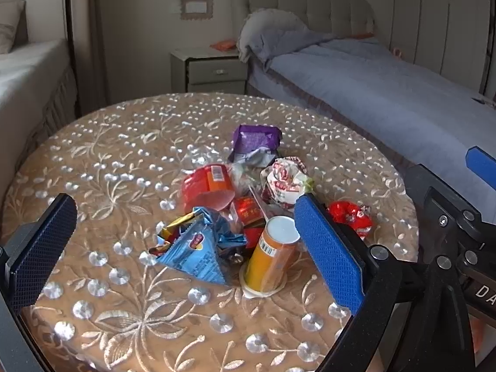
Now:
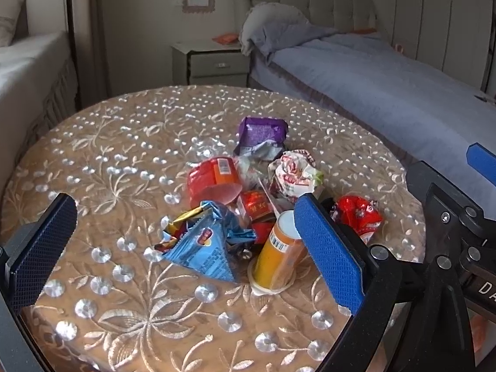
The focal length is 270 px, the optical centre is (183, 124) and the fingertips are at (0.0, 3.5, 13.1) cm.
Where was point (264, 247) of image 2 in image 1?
[254, 251]
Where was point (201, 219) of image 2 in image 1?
[192, 224]
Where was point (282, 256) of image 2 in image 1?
[271, 260]
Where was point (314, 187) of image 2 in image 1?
[304, 193]
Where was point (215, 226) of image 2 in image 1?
[206, 231]
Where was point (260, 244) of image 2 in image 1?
[251, 249]
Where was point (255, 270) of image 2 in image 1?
[246, 273]
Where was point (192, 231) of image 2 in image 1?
[184, 236]
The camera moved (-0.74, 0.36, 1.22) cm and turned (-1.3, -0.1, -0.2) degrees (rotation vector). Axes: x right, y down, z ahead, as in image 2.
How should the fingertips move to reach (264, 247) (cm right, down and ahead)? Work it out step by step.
Same point in image 1: (254, 251)
Lens distortion: too large to triangulate
Depth by eye ≈ 24.0 cm
Right of the camera ≈ 8.1 cm
Down from the camera ≈ 12.3 cm
Offset = (right, down, depth) - fingertips = (8.1, 12.3, 24.0) - (0.0, 3.5, 13.1) = (8.1, 8.8, 10.9) cm
Between the fingers? no
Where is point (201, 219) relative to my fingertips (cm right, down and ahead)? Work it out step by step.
Same point in image 1: (192, 224)
Lens distortion: small
With the camera's turn undone = (192, 224) rotated by (1.3, 0.1, 0.2) degrees = (192, 217)
Parallax in x = 192 - 201 = -9 px, too small to triangulate
Depth by eye ≈ 23.9 cm
Right of the camera ≈ 1.7 cm
Down from the camera ≈ 8.8 cm
Offset = (right, down, depth) - fingertips = (1.7, 8.8, 23.9) - (0.0, 3.5, 13.1) = (1.7, 5.3, 10.8) cm
Between the fingers? no
